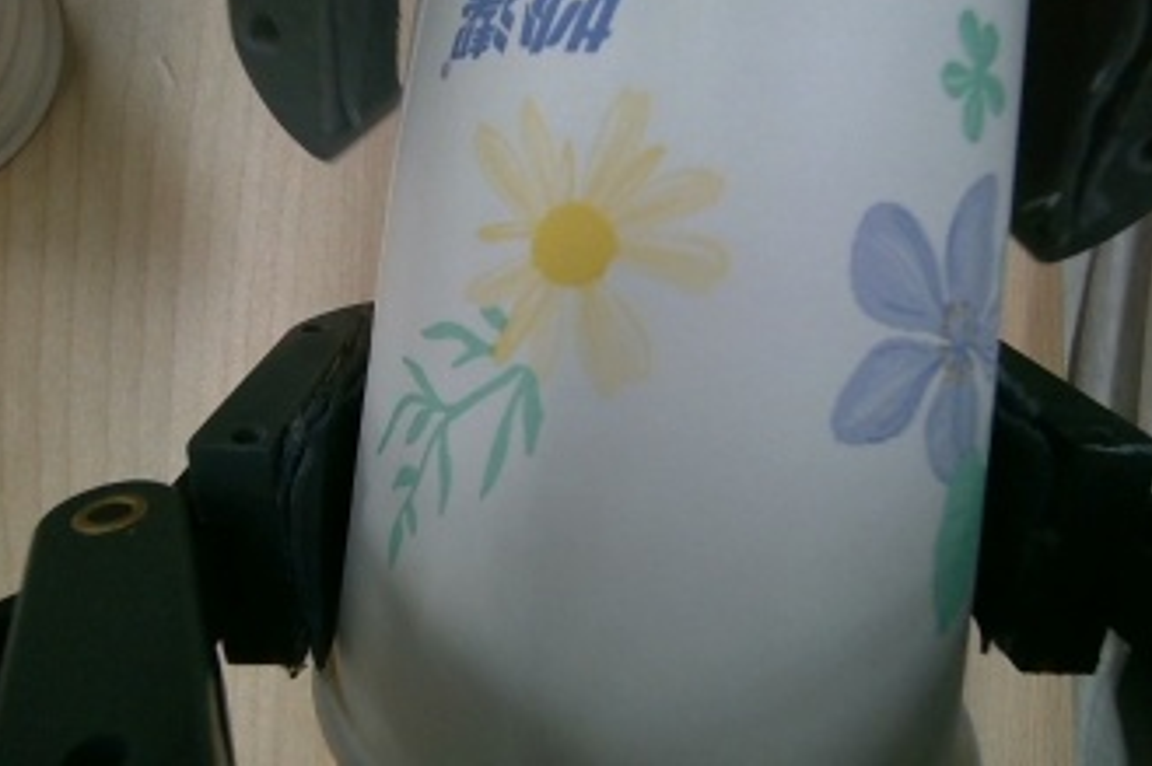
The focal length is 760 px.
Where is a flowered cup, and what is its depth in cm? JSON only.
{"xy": [677, 442], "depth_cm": 4.7}
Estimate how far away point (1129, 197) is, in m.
0.063
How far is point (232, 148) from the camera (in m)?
0.163
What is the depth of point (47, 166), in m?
0.158
